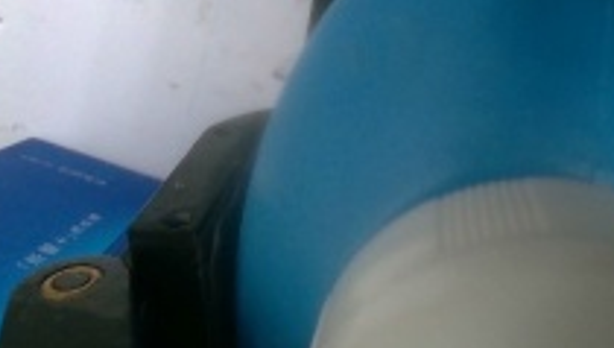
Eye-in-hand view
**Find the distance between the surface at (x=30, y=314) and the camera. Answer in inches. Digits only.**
3.2

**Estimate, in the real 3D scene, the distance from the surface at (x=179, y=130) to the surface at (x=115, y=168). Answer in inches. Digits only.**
1.6

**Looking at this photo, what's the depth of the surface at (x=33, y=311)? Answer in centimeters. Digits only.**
8.1

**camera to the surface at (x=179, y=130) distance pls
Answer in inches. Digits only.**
14.1

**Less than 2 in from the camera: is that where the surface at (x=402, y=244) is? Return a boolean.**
False

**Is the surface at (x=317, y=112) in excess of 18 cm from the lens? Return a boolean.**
False

